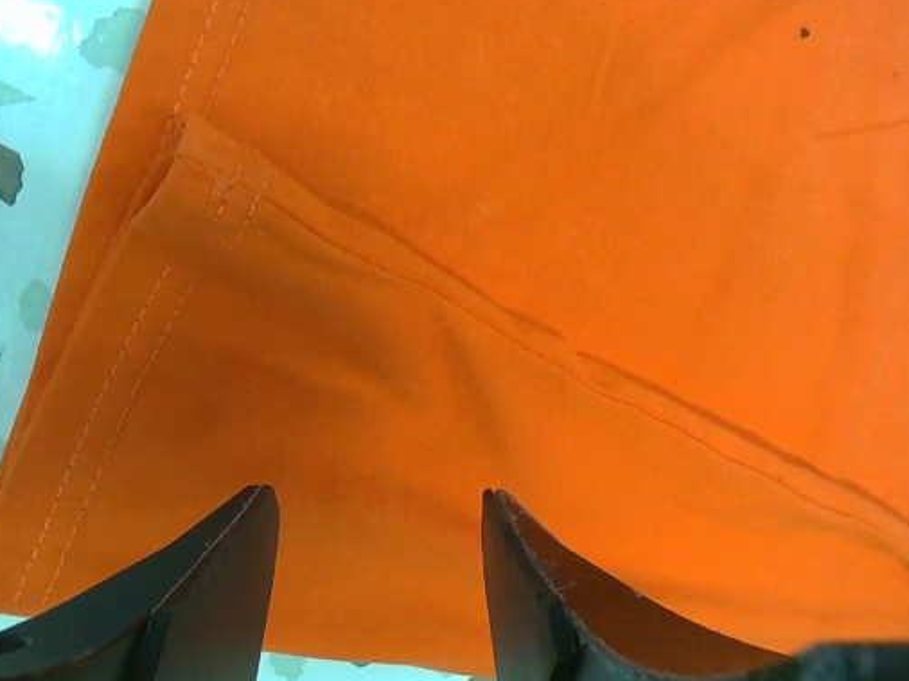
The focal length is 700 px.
For the fingertips to be even with the orange cloth @ column 597, row 234, the arm must advance 8.4 cm.
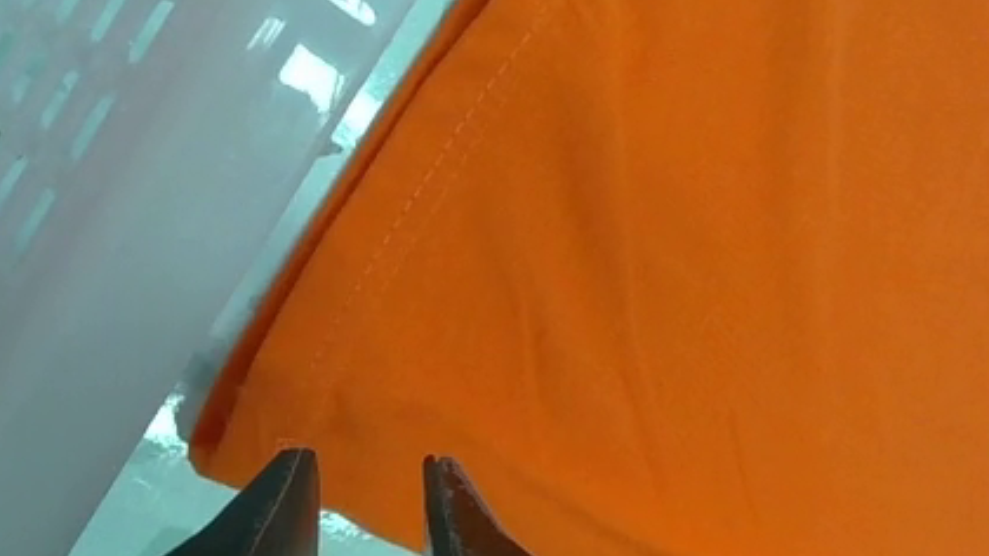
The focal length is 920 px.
For the fingertips to be even with the orange cloth @ column 740, row 234, the arm must advance 8.7 cm.
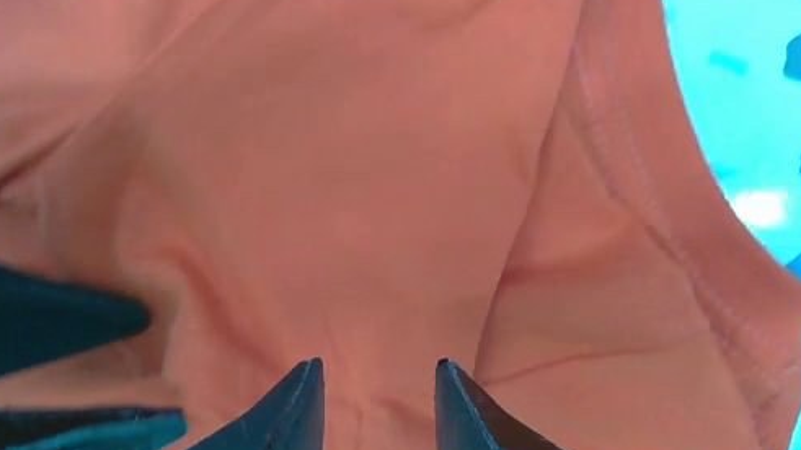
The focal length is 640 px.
For the fingertips to be even with the orange cloth @ column 376, row 136, the arm must advance 7.4 cm.
